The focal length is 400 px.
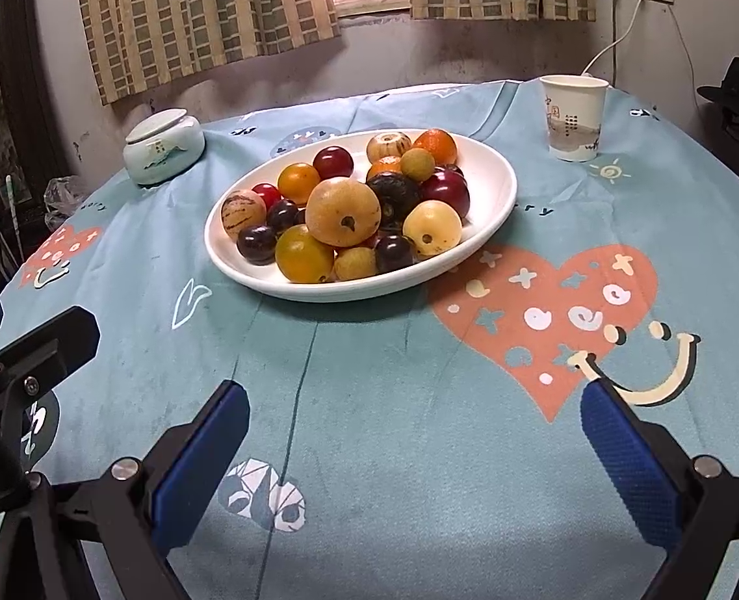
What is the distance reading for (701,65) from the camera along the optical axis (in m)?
0.736

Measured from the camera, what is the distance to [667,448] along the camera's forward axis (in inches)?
2.53

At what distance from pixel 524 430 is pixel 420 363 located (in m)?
0.068

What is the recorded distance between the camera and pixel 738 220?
0.719 ft

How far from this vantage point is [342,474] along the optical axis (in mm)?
176

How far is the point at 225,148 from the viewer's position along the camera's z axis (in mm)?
535

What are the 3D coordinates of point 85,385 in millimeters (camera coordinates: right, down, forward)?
(-219, 68, 244)

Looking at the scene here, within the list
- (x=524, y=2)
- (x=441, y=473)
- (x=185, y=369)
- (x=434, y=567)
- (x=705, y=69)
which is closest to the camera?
(x=434, y=567)

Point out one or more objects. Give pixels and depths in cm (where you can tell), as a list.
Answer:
- white plate (486, 222)
- fruits (351, 209): 23.2 cm
- paper cup (572, 118): 32.2 cm

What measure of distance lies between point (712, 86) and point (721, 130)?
0.169 meters

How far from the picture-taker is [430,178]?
0.279m

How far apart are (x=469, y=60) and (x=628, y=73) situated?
480 mm

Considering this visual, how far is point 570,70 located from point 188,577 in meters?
1.254

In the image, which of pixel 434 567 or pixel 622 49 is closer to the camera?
pixel 434 567

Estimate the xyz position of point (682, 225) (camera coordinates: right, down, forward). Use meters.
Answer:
(0.241, -0.054, 0.237)

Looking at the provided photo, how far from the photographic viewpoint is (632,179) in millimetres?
294

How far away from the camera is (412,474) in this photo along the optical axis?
169 mm

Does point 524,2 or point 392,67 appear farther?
point 392,67
